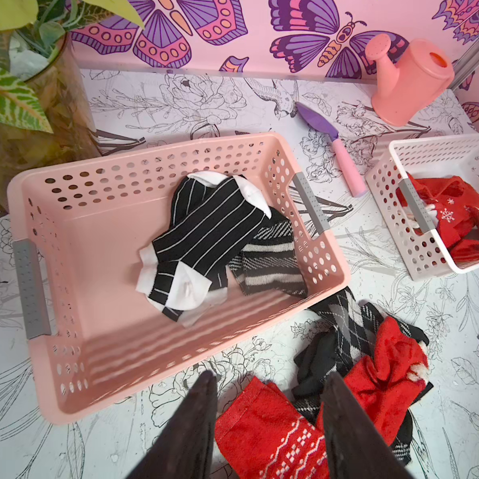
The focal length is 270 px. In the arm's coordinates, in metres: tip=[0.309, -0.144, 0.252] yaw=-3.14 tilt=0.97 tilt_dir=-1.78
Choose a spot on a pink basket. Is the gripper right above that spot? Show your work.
Pink basket: at (90, 209)
Where the gripper would land: (209, 383)
Gap right in the picture ≈ -0.160 m
Gap up in the picture ≈ 0.175 m
Picture right, in the arm's axes = (cos(yaw), sin(yaw)) = (cos(-3.14), sin(-3.14)) = (-1.000, -0.002)
Picture up, in the arm's axes = (-sin(yaw), cos(yaw)) = (0.002, -1.000)
Move = gap right × picture right + gap up × picture up = -0.160 × (-1.000, -0.002) + 0.175 × (0.002, -1.000) = (0.160, -0.175) m
New position = tip + move = (0.309, -0.144) + (0.160, -0.175) = (0.469, -0.319) m
Distance to move = √(0.160² + (-0.175)²) = 0.237 m
Lined up (within 0.02 m)? 0.237 ≥ 0.02, so no
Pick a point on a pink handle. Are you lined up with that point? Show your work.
Pink handle: at (353, 177)
Where the gripper would land: (209, 383)
Gap right in the picture ≈ 0.208 m
Gap up in the picture ≈ 0.292 m
Picture right, in the arm's axes = (cos(yaw), sin(yaw)) = (cos(-3.14), sin(-3.14)) = (-1.000, -0.002)
Picture up, in the arm's axes = (-sin(yaw), cos(yaw)) = (0.002, -1.000)
Move = gap right × picture right + gap up × picture up = 0.208 × (-1.000, -0.002) + 0.292 × (0.002, -1.000) = (-0.207, -0.292) m
New position = tip + move = (0.309, -0.144) + (-0.207, -0.292) = (0.102, -0.436) m
Distance to move = √((-0.207)² + (-0.292)²) = 0.358 m
Lined up (within 0.02 m)? 0.358 ≥ 0.02, so no
